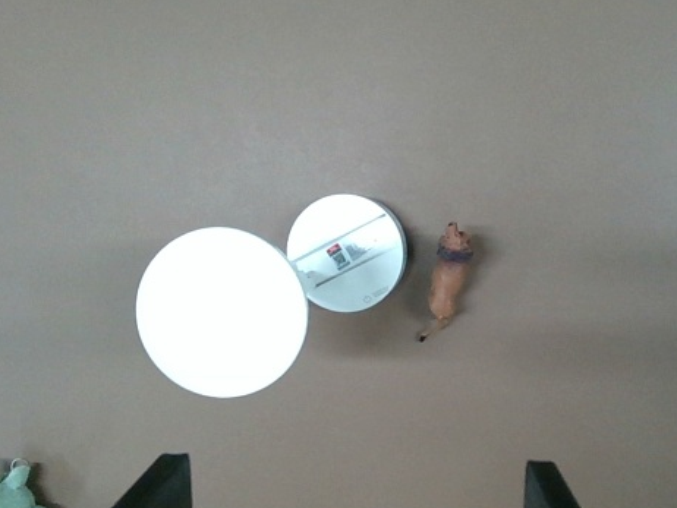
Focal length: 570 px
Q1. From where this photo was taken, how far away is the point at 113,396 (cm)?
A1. Approx. 68 cm.

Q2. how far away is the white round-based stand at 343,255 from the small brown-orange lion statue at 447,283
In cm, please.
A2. Approx. 11 cm.

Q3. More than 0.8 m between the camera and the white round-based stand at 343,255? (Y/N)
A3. N.

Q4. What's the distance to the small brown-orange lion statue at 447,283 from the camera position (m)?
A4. Approx. 0.52 m.

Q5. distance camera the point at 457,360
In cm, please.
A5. Approx. 58 cm.

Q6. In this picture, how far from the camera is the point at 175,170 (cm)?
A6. Approx. 63 cm.

